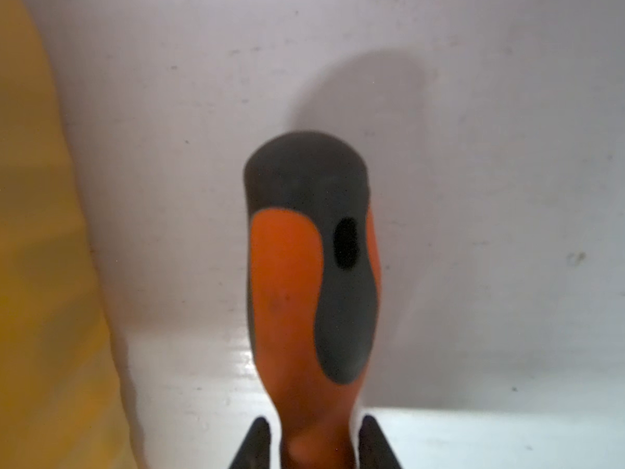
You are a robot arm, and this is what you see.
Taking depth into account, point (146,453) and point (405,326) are 9.7 centimetres apart.
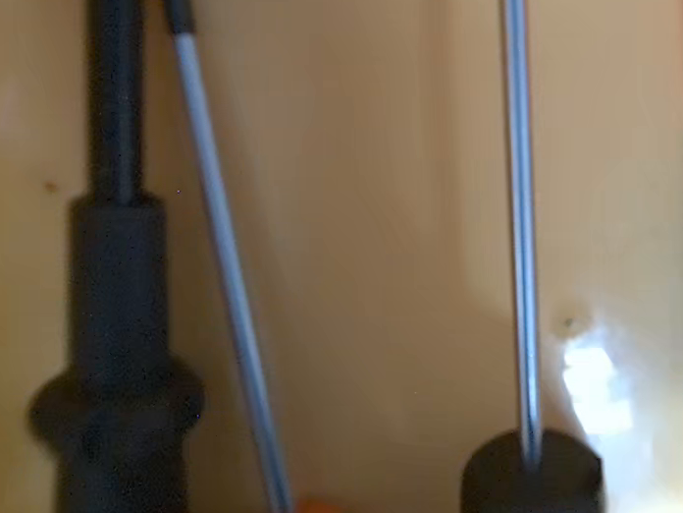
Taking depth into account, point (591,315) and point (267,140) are 4.9 centimetres apart.
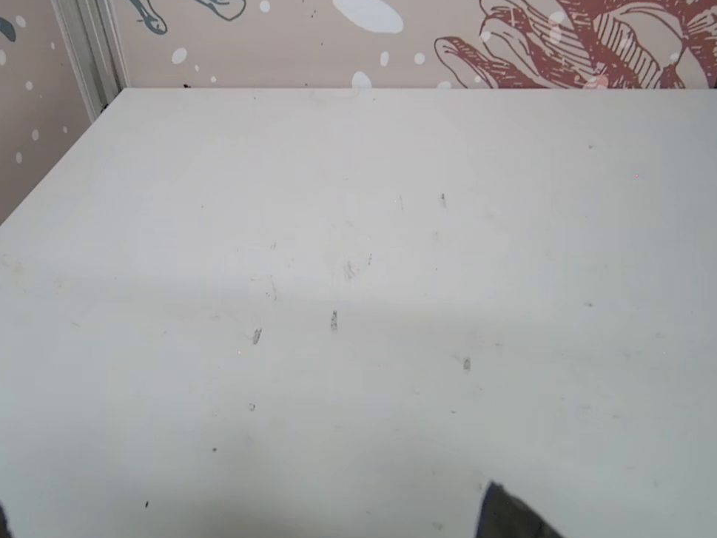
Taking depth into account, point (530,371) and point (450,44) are 31.2 centimetres apart.
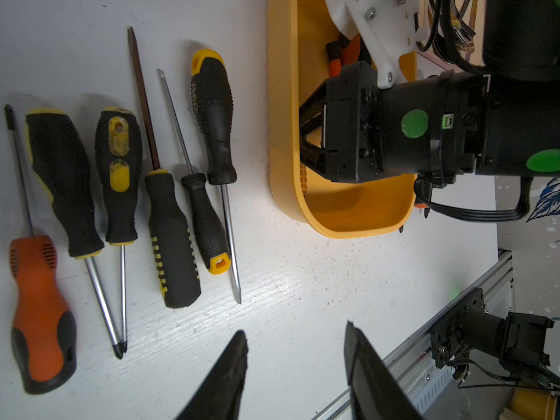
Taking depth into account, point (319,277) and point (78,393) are 20.8 centimetres apart.
